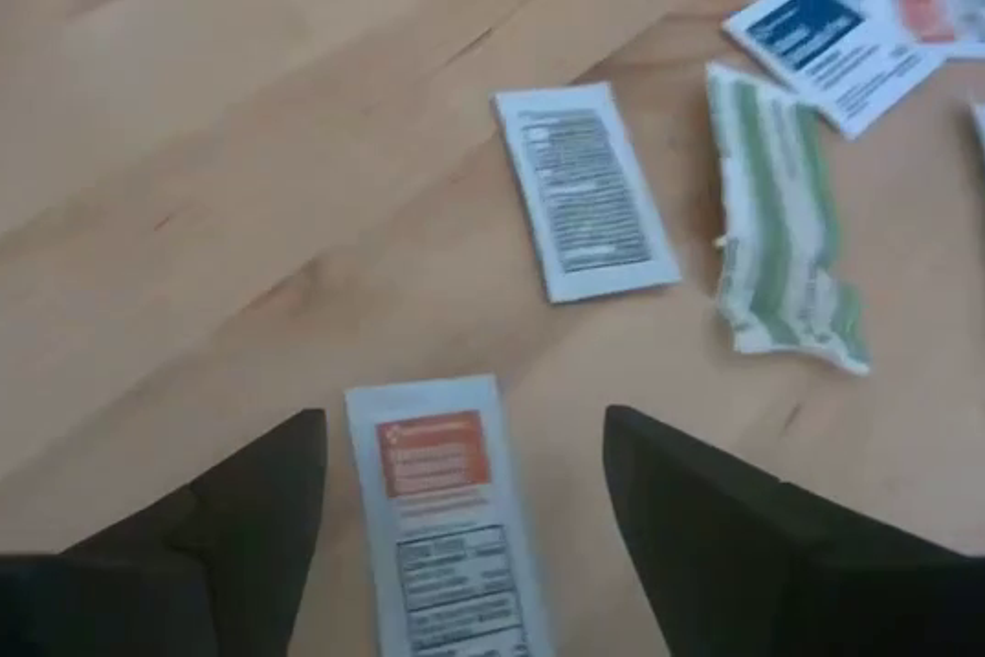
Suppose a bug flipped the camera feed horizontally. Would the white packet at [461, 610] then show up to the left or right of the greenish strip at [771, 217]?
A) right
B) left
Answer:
A) right
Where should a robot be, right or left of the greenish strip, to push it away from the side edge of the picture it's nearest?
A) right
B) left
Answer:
A) right
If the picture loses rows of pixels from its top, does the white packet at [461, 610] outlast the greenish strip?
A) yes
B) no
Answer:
A) yes
